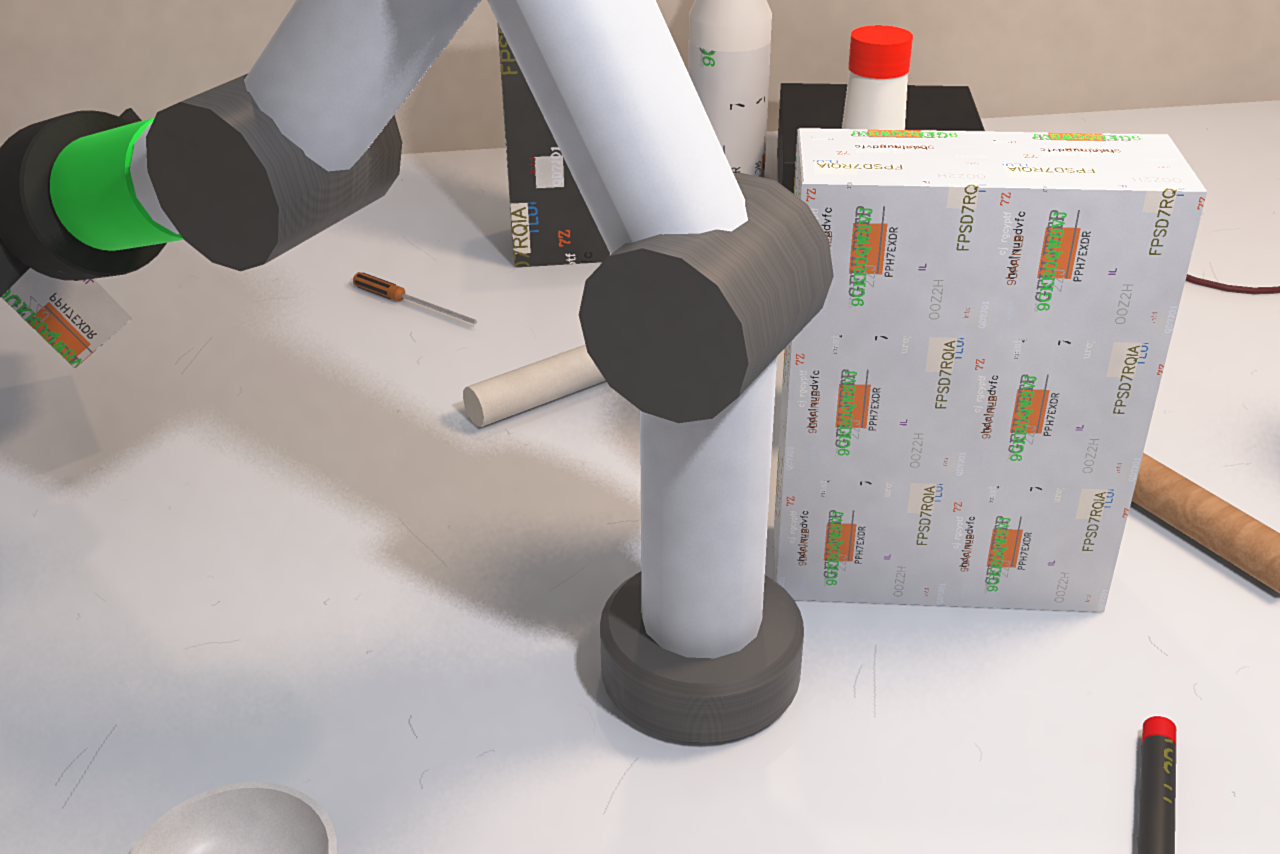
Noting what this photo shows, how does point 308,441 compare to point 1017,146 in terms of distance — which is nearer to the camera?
point 1017,146

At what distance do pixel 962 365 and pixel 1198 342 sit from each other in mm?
361

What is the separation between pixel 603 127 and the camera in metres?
0.463

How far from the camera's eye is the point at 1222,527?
669 mm

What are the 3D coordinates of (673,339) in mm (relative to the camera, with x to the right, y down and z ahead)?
(12, -31, 477)

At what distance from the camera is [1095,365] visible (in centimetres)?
57.3

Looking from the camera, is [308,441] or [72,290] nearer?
[72,290]

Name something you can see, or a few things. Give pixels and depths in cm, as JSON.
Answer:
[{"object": "screwdriver", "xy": [398, 293], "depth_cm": 91.0}]

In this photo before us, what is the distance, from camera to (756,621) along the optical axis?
0.581 meters

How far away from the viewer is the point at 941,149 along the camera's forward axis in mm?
562

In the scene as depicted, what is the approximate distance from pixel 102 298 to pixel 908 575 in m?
0.459

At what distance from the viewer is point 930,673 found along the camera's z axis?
616 millimetres

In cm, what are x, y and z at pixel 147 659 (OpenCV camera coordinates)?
(-23.0, 10.9, 62.8)

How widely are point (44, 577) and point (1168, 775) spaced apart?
21.13 inches

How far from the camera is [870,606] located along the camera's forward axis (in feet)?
2.146

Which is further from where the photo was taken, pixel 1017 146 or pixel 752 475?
pixel 1017 146

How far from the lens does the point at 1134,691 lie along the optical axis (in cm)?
60.5

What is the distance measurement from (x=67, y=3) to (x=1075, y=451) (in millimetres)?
837
